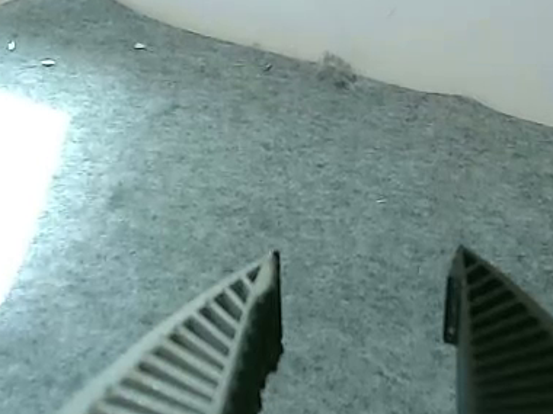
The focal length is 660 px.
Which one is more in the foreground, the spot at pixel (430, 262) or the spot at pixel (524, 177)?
the spot at pixel (430, 262)

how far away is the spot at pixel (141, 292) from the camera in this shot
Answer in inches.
14.2 inches

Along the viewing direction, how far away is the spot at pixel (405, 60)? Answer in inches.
21.2 inches

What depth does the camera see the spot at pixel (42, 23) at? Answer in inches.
21.0 inches

